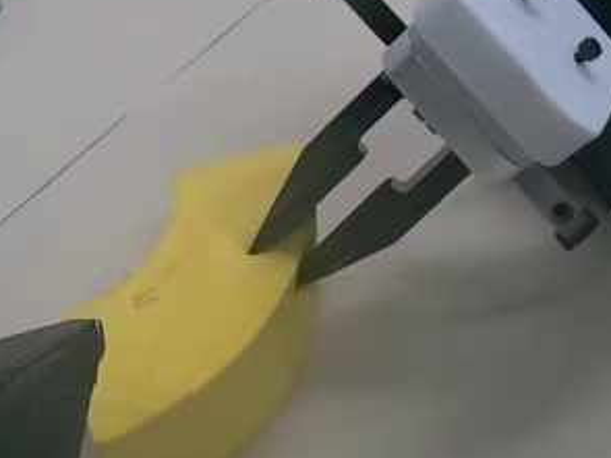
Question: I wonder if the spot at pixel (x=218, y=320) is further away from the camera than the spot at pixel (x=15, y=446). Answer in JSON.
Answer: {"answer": true}

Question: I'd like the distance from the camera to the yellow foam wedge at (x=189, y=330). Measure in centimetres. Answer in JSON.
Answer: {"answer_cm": 25}

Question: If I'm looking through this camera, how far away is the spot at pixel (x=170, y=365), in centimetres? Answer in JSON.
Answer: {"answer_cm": 24}

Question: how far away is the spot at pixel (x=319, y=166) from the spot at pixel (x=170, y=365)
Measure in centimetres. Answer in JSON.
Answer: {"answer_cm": 8}

